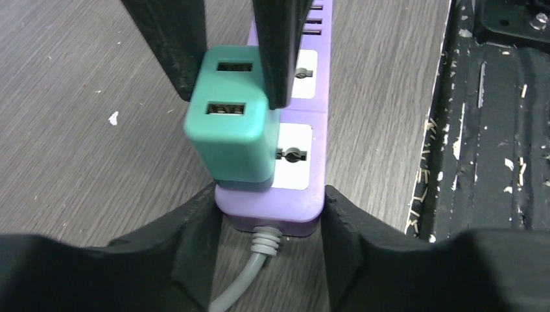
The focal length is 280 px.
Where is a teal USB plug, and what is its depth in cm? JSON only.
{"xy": [231, 121], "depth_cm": 8.6}
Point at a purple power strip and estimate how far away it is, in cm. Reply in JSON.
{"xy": [283, 208], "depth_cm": 11.7}
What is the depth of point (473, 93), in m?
0.18
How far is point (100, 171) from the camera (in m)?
0.17
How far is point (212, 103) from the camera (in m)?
0.09
